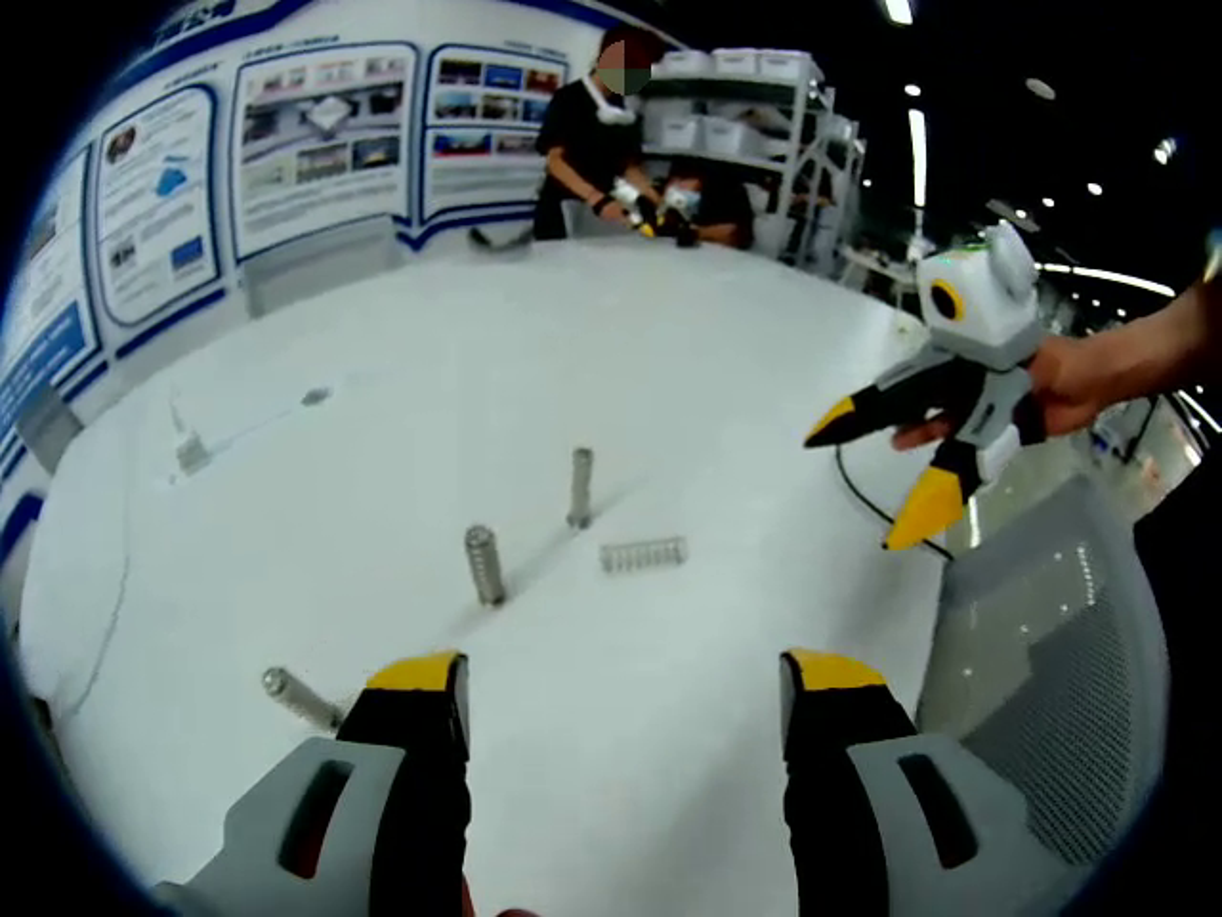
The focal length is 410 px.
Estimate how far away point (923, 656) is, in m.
0.196
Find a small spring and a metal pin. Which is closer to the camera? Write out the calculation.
Small spring: at (669, 553), depth ≈ 25.8 cm
Metal pin: at (312, 707), depth ≈ 12.2 cm
Compare the depths: 12.2 < 25.8
Closer: metal pin
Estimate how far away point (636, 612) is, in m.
0.222
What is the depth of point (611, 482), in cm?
30.5
